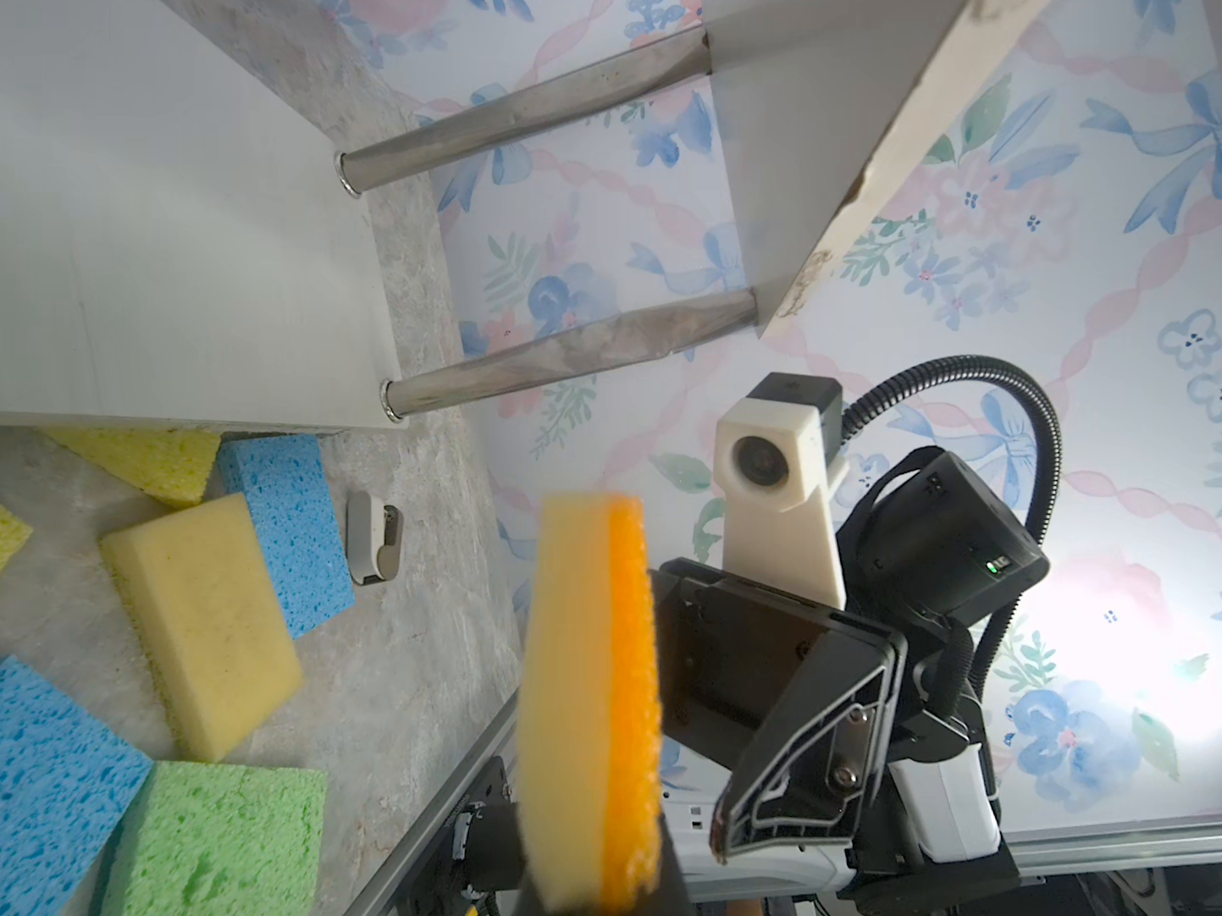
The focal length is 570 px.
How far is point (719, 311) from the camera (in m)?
0.36
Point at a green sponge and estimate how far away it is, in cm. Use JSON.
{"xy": [212, 873], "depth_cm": 26.7}
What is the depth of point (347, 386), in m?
0.37
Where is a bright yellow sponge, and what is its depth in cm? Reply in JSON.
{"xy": [185, 563], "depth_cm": 28.5}
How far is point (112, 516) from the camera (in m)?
0.27
